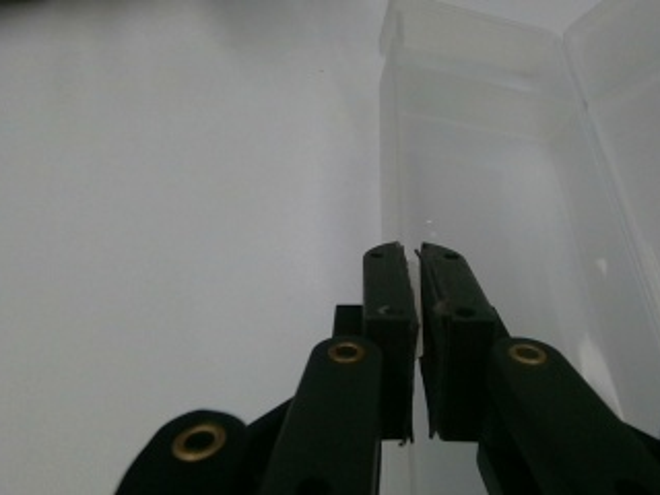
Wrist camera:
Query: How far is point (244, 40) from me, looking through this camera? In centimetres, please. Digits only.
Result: 23.0
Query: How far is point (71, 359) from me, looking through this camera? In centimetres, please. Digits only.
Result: 15.1
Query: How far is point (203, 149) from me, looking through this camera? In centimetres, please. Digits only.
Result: 19.3
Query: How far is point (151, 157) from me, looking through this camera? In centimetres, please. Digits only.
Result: 19.5
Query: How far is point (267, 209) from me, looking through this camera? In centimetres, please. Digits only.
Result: 17.2
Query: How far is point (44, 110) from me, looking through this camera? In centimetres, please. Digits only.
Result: 22.1
